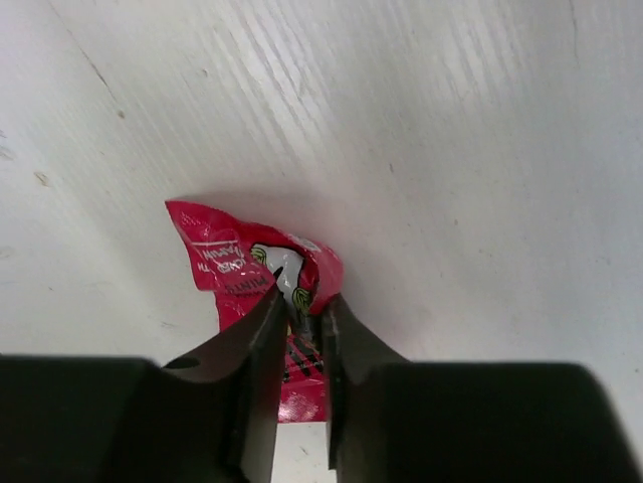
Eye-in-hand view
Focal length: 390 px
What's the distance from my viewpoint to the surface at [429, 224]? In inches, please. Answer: ~5.3 in.
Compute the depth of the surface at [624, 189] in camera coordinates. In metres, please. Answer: ~0.119 m.
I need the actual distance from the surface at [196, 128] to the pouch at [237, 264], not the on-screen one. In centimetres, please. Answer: ~4.7 cm.
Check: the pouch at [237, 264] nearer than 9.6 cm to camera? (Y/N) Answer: N.
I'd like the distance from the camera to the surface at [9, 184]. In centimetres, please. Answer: ~15.4 cm.
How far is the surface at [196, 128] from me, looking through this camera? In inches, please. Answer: ~5.1 in.
